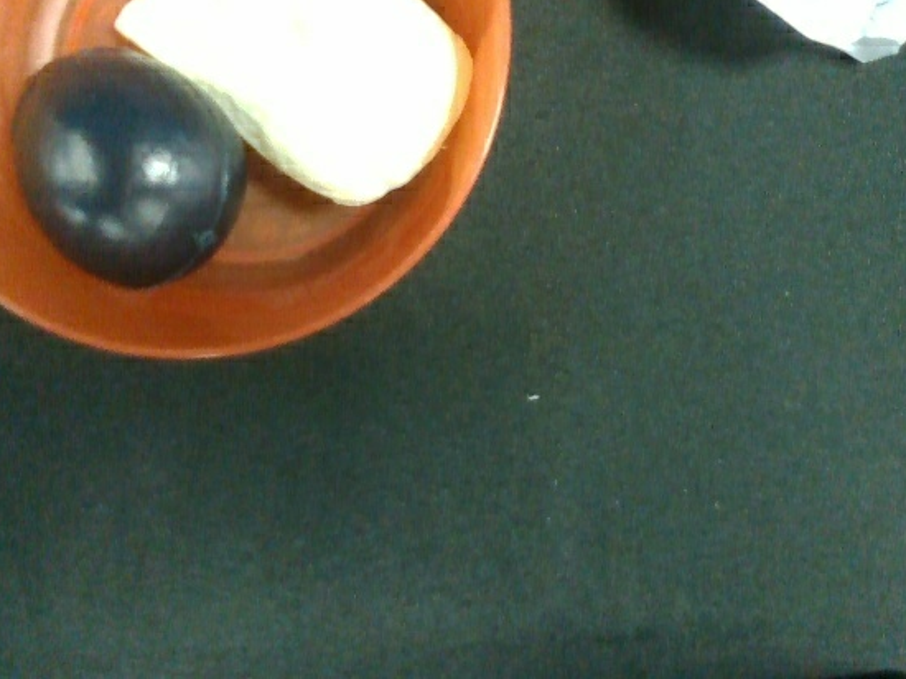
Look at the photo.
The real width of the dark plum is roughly 4.9 cm.
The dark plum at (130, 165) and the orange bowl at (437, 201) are 5.8 cm apart.
